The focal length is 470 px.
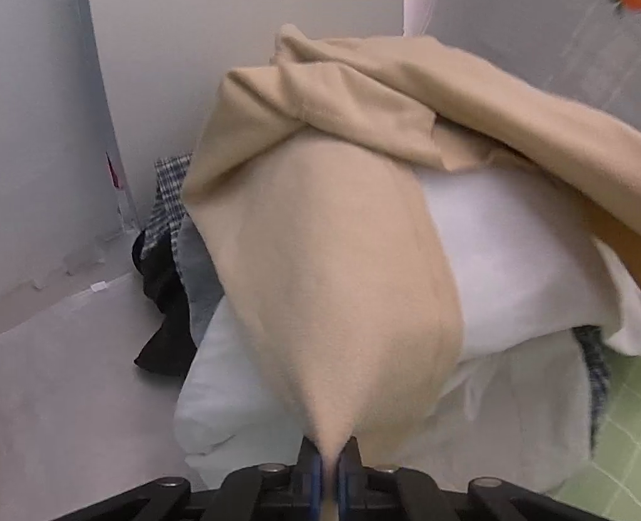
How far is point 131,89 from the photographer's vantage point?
362 mm

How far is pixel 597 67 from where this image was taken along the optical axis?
15.86 inches

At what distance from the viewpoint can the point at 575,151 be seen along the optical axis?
18.5 centimetres

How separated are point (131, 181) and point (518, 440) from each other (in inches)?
14.60

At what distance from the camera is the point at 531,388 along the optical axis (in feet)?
0.829

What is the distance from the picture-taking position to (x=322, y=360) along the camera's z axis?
0.499ft

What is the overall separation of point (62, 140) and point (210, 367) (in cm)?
31.1

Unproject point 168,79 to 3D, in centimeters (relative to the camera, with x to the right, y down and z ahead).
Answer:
(-13.1, -16.4, 38.0)

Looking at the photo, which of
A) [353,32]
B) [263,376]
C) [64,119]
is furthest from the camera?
[353,32]

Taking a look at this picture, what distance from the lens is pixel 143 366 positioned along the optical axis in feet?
1.110

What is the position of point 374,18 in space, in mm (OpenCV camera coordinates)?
(60, -286, 499)

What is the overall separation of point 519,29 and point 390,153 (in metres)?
0.362

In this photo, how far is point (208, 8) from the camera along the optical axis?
370 mm

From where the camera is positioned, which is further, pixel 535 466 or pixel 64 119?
pixel 64 119

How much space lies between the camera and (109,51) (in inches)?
13.12

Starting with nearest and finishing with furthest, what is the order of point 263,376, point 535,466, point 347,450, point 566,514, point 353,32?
point 566,514
point 347,450
point 263,376
point 535,466
point 353,32

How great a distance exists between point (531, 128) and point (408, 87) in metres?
0.072

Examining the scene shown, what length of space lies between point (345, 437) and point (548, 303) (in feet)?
0.413

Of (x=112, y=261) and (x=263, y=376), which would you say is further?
(x=112, y=261)

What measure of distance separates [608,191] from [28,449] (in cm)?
39.9

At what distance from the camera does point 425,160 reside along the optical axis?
0.226 meters

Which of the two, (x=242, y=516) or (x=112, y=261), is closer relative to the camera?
(x=242, y=516)

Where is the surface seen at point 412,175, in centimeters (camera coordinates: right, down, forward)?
(4.4, -4.2, 22.7)
